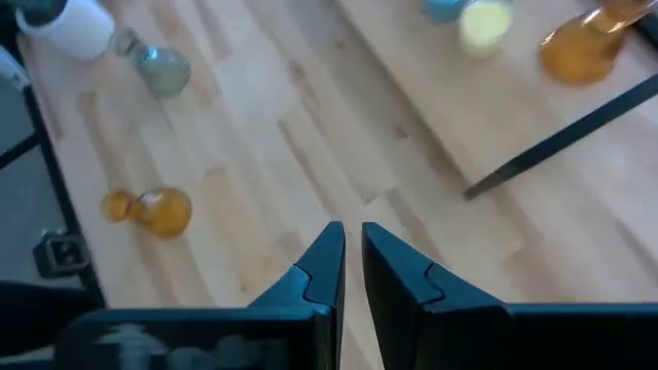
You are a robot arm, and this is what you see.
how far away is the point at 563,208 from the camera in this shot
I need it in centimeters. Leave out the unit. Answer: 35.4
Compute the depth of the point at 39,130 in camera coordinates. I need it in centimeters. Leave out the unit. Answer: 52.3
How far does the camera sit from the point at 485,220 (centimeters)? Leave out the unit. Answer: 36.8
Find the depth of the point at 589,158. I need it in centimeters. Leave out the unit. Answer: 35.8
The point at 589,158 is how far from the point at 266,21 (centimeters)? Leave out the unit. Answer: 43.9
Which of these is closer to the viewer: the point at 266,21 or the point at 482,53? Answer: point at 482,53
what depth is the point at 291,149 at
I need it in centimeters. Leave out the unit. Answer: 43.0
